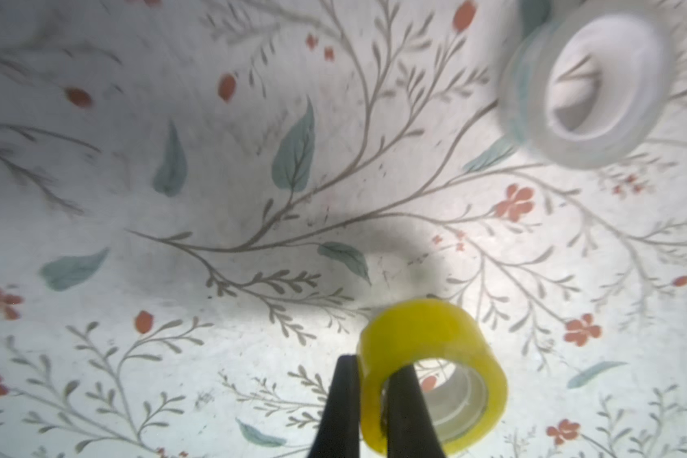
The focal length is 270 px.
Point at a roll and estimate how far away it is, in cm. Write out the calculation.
Position in the image: (616, 29)
Edges: (524, 41), (660, 114)
Size in the image = sqrt((660 - 524)^2 + (114 - 41)^2) = 154 px
True size ≈ 4.7 cm
Depth = focal length * true size / size in the image = 270 * 4.7 / 154 = 8.2 cm
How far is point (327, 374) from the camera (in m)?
0.132
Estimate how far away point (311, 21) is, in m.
0.090
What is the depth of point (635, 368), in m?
0.140
